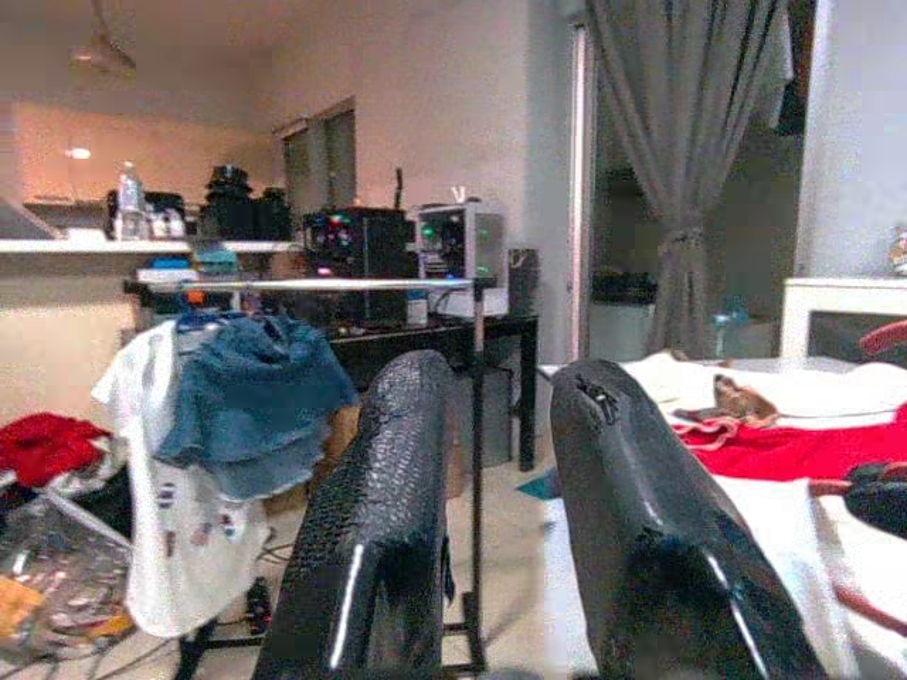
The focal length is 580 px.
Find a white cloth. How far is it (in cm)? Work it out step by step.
Position in the image: (196, 544)
Endpoints: (158, 326), (205, 621)
Size in pixels = sqrt((205 - 158)^2 + (621 - 326)^2) = 299 px
Actual size: about 59.1 cm
Depth = focal length * actual size / size in pixels = 580 * 59.1 / 299 = 114.6 cm
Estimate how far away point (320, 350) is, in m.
1.24
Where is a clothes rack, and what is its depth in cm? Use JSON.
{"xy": [193, 648], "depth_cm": 125.7}
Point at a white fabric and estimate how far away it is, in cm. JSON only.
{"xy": [873, 388], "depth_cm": 98.5}
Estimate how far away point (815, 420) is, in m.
0.91
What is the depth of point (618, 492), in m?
0.07
